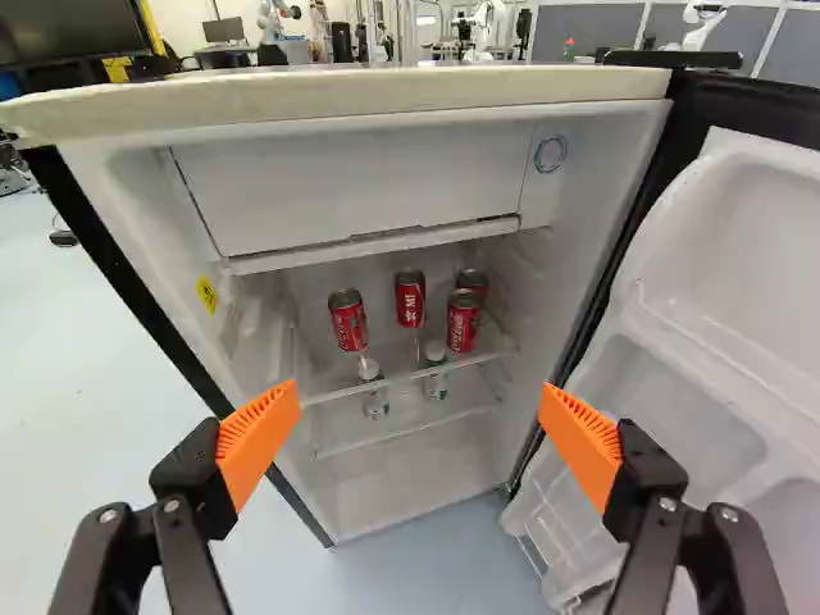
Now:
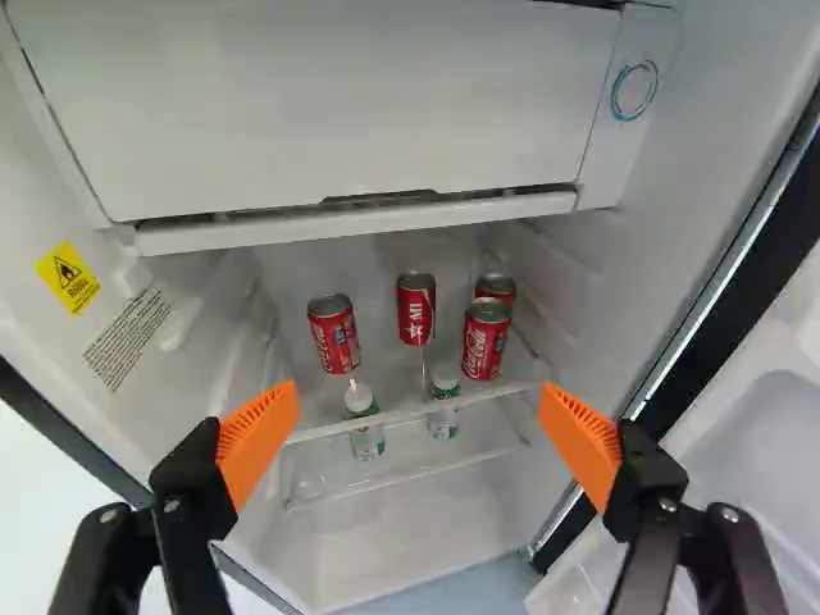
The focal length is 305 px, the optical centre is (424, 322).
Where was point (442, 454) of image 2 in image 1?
[435, 411]
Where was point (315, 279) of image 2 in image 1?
[328, 276]
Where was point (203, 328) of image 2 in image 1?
[261, 320]
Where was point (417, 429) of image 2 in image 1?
[414, 393]
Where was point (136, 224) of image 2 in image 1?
[233, 256]
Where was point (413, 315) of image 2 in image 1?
[408, 304]
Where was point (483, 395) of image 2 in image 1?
[464, 362]
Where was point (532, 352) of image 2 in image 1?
[501, 330]
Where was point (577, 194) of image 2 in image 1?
[519, 219]
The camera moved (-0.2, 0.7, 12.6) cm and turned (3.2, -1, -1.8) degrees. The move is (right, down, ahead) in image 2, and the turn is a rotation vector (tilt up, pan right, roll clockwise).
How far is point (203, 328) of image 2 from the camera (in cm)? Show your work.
In image 1: (261, 320)
Lens distortion: small
Corrected for the turn = (261, 320) rotated by (-3.2, 1, 1.8) degrees = (268, 332)
Disparity in x = 268 - 203 = 65 px
Pixels from centre = 268 - 424 = -156 px
Depth = (focal length · move right - pixels from centre · move ahead) / disparity = (305 · (-0.2) - (-156) · 12.6) / 65 = (-61 - (-1965.6)) / 65 = 1904.6 / 65 = 29.3 cm
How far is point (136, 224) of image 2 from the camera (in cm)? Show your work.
In image 1: (233, 256)
Lens distortion: too large to triangulate
Depth ≈ 19.4 cm
